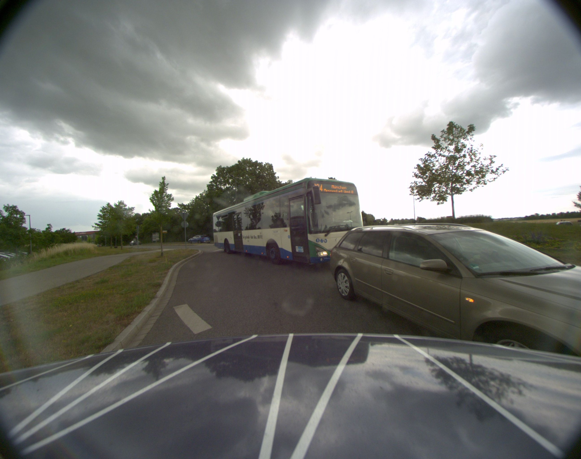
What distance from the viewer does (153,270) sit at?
8957 millimetres

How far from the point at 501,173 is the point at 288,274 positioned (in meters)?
15.5

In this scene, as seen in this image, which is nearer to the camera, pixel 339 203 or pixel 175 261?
pixel 339 203

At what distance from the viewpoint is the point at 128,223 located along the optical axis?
993 inches

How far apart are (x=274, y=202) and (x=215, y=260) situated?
5.87 m

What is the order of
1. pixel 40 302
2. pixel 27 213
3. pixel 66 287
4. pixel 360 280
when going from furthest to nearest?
1. pixel 27 213
2. pixel 66 287
3. pixel 40 302
4. pixel 360 280

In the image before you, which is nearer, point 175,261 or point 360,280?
point 360,280

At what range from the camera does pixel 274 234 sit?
26.0 ft

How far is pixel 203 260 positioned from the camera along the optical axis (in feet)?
39.2

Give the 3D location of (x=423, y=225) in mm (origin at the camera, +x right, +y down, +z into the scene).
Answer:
(10534, -511, 16350)

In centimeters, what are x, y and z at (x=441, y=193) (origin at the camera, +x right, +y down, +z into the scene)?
(1178, -304, 1606)

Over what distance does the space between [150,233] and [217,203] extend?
43714mm

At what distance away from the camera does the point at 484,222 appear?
1371 cm

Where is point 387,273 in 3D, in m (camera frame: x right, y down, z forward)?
(1.36, 0.59, 2.91)

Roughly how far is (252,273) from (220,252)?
9.10m

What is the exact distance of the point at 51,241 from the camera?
32.1m

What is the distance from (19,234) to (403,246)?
3232 cm

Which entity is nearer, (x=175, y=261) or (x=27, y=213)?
(x=175, y=261)

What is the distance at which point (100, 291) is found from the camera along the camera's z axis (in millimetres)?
5799

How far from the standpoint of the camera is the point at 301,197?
643cm

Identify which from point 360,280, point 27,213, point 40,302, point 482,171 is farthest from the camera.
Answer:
point 27,213

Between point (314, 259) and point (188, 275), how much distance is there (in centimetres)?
510

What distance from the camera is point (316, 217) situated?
8.35 meters
